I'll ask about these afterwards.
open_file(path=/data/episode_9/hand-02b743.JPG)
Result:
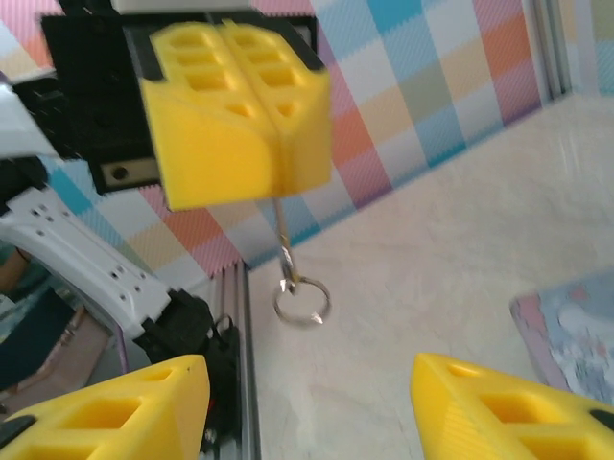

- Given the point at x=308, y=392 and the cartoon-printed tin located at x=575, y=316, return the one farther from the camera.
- The point at x=308, y=392.
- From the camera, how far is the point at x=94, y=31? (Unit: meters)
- 0.123 m.
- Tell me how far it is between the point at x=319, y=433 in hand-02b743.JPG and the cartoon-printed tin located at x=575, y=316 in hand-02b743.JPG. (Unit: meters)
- 0.263 m.
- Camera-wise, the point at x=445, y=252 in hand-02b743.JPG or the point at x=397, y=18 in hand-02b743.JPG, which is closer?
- The point at x=445, y=252 in hand-02b743.JPG.
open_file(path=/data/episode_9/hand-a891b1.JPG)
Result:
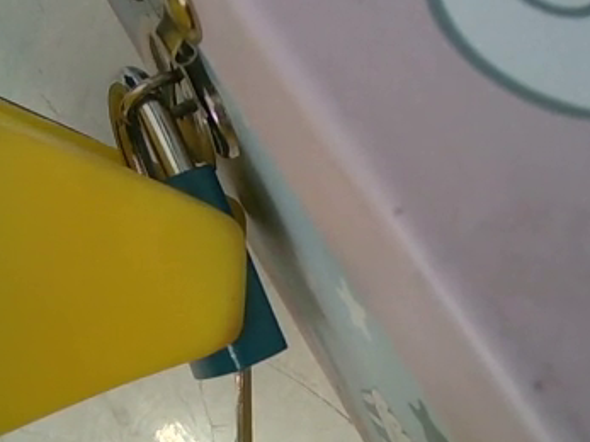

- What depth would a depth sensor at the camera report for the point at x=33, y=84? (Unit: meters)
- 0.234 m.
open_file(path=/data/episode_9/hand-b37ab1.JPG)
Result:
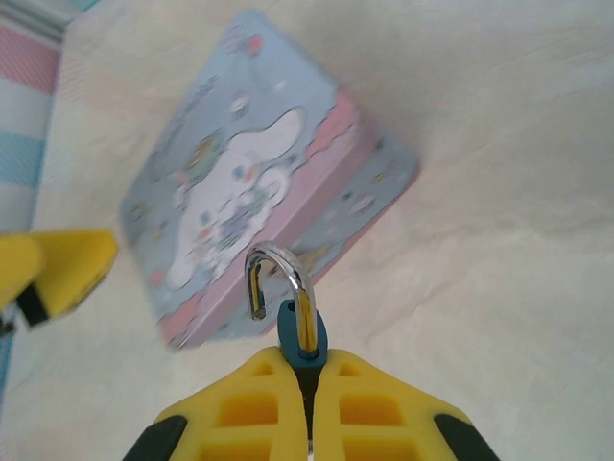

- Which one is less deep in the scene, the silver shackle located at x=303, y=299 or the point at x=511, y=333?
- The silver shackle located at x=303, y=299.
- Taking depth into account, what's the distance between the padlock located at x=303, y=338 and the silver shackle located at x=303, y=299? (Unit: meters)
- 0.009 m.
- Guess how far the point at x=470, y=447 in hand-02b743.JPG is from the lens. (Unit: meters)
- 0.062 m.
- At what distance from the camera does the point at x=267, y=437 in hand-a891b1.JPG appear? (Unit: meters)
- 0.170 m.
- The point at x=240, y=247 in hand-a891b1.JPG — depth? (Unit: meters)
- 0.076 m.
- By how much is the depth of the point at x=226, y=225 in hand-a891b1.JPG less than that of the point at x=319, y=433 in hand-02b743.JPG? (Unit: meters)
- 0.316 m.
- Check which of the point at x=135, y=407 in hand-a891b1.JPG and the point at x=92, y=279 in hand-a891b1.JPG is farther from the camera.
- The point at x=135, y=407 in hand-a891b1.JPG.
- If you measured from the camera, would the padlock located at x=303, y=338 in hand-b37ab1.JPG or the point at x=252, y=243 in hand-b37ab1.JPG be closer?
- The padlock located at x=303, y=338 in hand-b37ab1.JPG.
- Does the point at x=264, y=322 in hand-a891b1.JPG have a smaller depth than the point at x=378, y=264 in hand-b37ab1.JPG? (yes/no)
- Yes.
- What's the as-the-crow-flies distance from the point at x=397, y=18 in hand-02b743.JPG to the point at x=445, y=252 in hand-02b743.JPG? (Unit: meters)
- 0.429 m.
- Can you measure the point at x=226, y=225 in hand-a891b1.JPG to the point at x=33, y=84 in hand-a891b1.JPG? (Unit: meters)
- 0.187 m.
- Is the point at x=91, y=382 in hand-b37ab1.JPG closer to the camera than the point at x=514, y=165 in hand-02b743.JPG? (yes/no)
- Yes.
